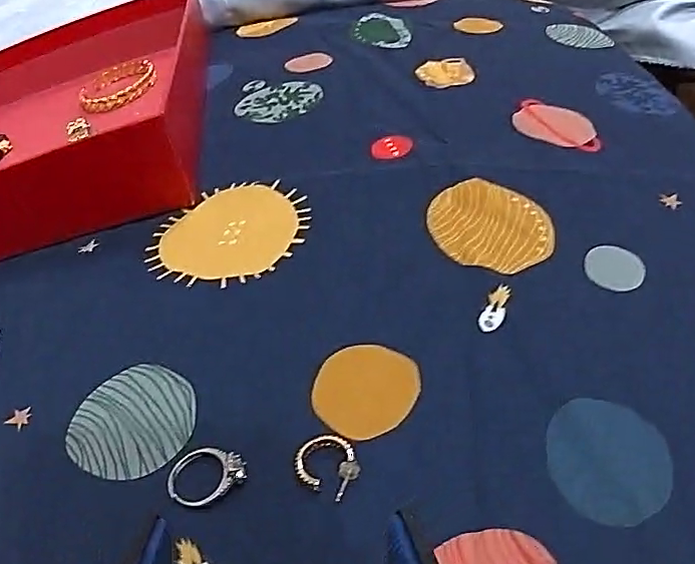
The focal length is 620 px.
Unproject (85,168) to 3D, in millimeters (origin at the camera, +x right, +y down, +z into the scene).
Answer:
(-113, -53, 255)

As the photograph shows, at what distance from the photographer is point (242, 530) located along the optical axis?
164mm

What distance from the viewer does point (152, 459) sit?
0.186 meters

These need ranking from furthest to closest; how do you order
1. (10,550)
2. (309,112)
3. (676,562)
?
1. (309,112)
2. (10,550)
3. (676,562)

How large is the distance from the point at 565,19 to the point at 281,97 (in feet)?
0.742

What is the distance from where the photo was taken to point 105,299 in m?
0.245

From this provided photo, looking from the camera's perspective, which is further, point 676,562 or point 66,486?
point 66,486

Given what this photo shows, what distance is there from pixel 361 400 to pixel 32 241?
0.612 ft

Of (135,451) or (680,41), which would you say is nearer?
(135,451)

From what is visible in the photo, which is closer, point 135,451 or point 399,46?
point 135,451

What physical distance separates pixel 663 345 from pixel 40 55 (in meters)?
0.465

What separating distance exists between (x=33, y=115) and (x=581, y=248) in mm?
385

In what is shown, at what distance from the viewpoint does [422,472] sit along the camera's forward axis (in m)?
0.171

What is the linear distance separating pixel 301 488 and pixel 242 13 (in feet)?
1.286

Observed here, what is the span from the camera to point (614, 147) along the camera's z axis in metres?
0.279

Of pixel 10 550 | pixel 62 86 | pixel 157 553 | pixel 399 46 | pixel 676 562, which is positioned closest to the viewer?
pixel 157 553

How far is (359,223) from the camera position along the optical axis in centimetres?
25.5

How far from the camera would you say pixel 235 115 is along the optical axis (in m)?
0.343

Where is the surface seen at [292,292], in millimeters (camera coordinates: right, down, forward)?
(-20, 4, 231)

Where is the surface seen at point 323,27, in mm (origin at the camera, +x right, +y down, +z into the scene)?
(-13, -187, 428)

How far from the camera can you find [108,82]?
1.383 feet

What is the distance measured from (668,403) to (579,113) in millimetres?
181

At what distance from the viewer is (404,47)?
0.385m
